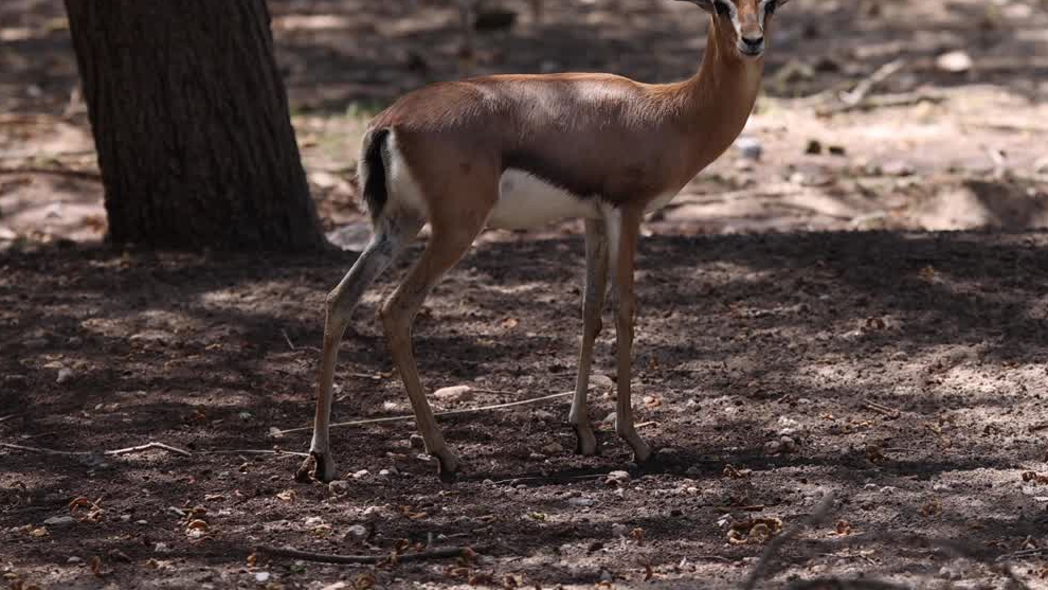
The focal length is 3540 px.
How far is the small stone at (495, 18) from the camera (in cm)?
2253.1
